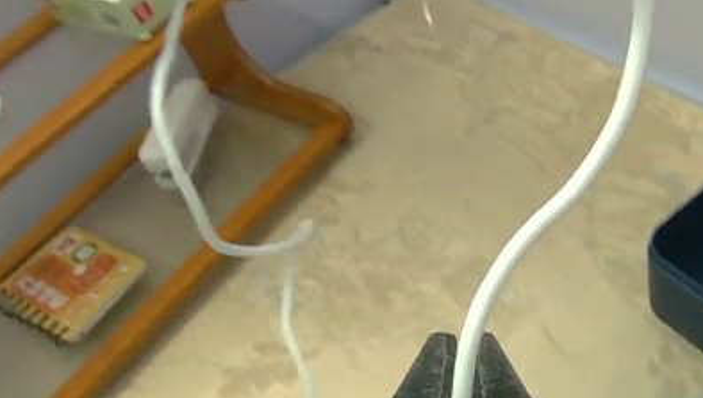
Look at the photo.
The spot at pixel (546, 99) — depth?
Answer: 64.9cm
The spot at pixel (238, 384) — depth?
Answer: 54.5cm
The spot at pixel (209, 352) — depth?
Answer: 57.3cm
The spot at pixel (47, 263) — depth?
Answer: 65.4cm
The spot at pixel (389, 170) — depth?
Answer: 64.7cm
